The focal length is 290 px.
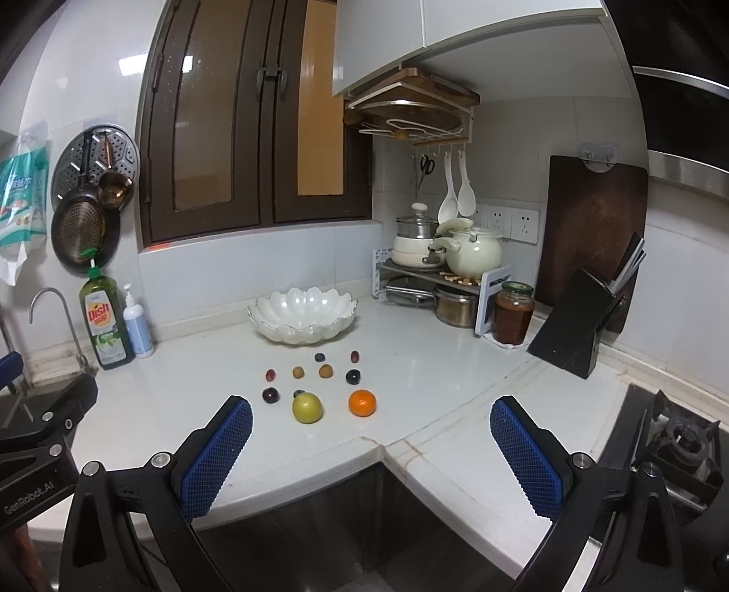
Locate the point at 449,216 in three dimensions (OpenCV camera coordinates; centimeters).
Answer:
(24.6, -23.4, 80.3)

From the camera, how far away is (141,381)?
481 mm

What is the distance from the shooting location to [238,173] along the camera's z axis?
745 mm

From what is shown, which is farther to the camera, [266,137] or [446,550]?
[266,137]

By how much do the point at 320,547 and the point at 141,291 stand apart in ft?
2.43

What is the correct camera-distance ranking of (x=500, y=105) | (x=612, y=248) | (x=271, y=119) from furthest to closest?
(x=271, y=119) > (x=500, y=105) > (x=612, y=248)

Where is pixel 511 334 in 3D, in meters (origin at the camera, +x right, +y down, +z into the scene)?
(0.359, 0.090, 0.646)

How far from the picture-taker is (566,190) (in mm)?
556

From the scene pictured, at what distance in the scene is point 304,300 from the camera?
851mm

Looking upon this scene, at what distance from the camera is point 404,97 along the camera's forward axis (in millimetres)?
588

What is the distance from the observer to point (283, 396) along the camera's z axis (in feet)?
1.60

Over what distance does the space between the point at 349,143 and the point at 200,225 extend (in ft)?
1.81

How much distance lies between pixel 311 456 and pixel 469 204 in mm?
714

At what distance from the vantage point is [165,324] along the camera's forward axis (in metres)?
0.67

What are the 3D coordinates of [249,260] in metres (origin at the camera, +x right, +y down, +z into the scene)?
(-0.324, -0.103, 0.776)

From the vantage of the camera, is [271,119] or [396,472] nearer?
[396,472]

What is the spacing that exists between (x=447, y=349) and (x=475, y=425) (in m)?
0.26

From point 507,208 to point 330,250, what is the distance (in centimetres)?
55.2

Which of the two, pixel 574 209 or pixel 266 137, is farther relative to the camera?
pixel 266 137

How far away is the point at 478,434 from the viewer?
391 millimetres

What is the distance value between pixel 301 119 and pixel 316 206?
11.87 inches

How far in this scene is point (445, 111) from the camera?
0.58 m

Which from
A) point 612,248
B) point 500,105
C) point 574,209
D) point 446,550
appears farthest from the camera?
point 500,105
